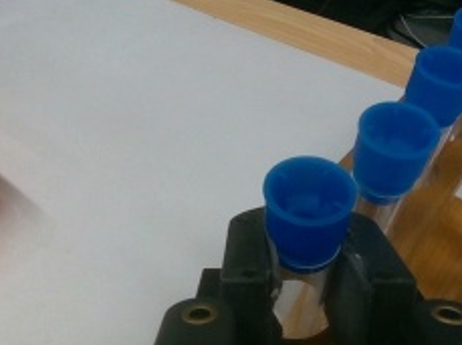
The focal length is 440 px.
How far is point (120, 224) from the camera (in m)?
0.24
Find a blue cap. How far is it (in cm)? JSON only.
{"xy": [307, 188], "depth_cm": 8.2}
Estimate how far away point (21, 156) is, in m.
0.28
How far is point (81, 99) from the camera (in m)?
0.32
